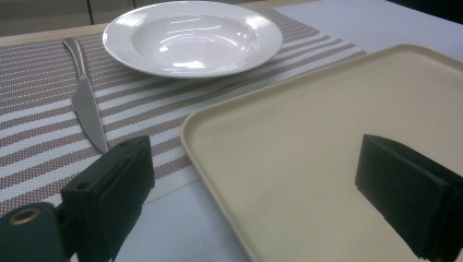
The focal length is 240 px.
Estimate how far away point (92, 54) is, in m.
0.30
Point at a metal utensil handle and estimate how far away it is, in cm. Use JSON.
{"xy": [70, 42], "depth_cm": 31.1}
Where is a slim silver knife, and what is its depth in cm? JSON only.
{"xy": [84, 103], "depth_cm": 23.0}
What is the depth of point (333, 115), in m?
0.24
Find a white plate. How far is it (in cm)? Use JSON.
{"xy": [174, 39], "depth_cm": 32.5}
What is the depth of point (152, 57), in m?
0.29
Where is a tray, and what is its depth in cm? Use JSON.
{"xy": [272, 143], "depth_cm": 20.9}
